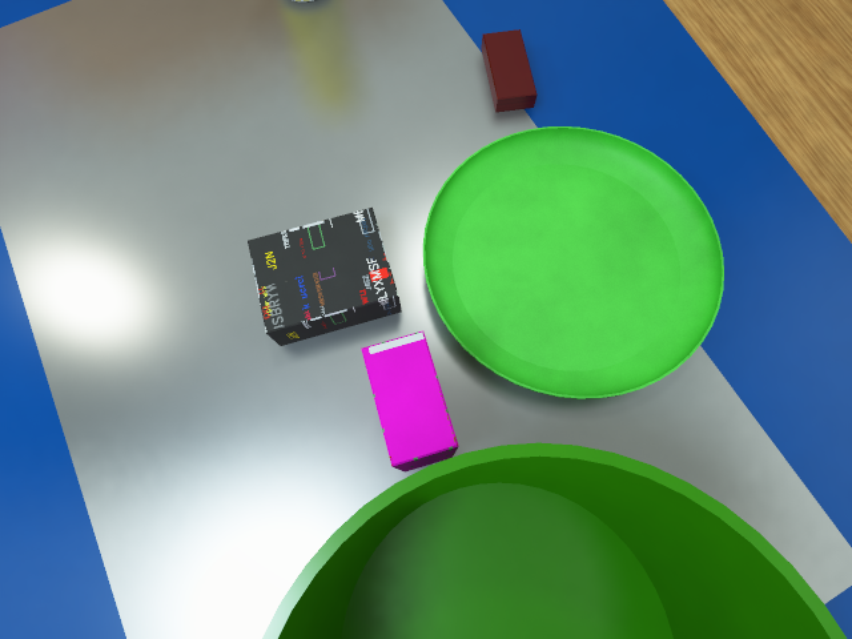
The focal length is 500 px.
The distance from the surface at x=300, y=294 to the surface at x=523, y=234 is 15.1 centimeters.
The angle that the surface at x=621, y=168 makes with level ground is 23°.
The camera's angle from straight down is 18°.
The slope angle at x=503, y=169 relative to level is 19°.
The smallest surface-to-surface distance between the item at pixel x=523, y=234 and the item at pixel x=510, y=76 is 3.2 centimeters.
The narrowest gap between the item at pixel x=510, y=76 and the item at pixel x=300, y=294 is 12.7 centimeters.
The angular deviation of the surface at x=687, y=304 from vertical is 68°.
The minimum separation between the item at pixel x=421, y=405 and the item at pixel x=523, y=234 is 2.4 centimeters.
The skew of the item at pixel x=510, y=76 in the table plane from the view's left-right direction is 82°.
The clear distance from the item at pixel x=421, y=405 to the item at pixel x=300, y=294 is 4.3 centimeters.
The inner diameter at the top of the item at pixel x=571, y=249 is 18.4 centimeters.
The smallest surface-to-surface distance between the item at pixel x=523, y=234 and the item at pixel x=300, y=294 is 1.9 centimeters.
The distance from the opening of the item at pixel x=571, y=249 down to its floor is 1.6 centimeters.
